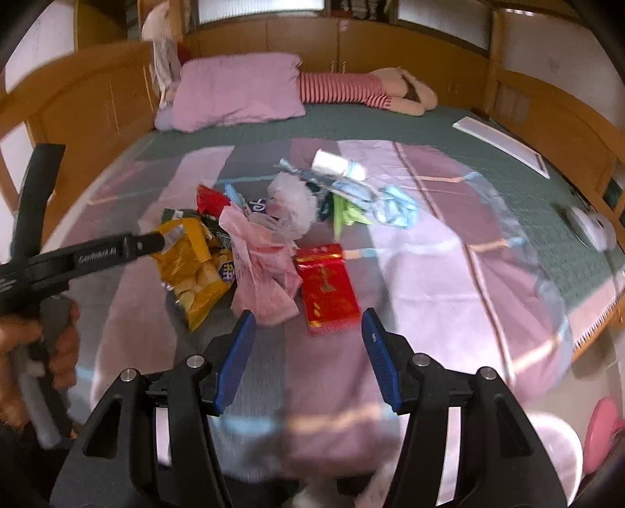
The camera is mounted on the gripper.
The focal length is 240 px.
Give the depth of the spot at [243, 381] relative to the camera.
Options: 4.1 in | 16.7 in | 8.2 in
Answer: 8.2 in
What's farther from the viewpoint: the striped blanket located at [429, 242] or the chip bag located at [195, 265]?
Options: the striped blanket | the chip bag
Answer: the striped blanket
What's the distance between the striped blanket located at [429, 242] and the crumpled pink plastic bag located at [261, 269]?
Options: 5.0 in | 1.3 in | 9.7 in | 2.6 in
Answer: 9.7 in
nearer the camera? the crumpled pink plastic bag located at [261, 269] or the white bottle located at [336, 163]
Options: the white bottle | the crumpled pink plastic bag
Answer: the crumpled pink plastic bag
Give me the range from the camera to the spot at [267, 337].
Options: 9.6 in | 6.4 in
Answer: 9.6 in
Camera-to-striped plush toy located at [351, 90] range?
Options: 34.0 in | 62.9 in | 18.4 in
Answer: 34.0 in
